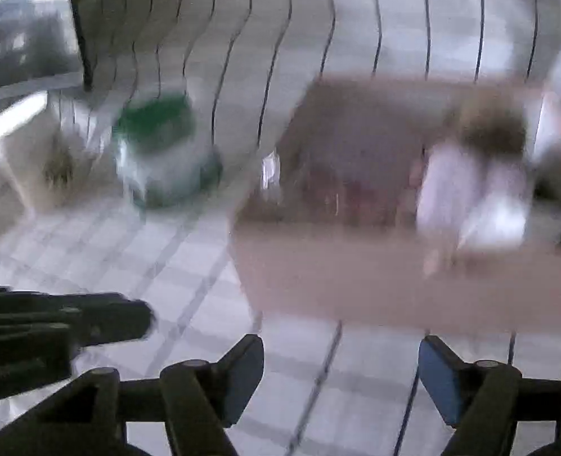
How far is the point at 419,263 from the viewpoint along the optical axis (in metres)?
0.201

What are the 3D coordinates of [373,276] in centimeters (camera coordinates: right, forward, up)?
(4.9, 21.4, -2.5)

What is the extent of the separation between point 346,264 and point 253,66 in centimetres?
26.3

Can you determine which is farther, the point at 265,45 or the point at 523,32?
the point at 265,45

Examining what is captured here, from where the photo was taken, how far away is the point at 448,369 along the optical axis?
94mm

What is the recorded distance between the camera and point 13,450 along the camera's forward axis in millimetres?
53

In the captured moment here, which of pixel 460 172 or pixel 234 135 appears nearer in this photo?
pixel 460 172

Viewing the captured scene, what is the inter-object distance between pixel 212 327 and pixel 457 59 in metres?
0.305

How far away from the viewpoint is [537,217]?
166mm

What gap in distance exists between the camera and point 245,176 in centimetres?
35.7

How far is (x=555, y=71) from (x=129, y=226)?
0.393m

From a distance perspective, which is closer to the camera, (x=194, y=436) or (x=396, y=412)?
(x=194, y=436)

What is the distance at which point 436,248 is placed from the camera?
0.626 feet

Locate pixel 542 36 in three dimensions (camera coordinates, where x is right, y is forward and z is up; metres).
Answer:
(0.218, 0.284, 0.171)

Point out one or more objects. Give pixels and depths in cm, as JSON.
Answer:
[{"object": "green-lidded jar", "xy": [160, 147], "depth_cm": 29.8}]

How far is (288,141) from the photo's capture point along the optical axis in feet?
0.844

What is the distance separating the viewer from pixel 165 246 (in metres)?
0.305

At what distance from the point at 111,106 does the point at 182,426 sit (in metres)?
0.481
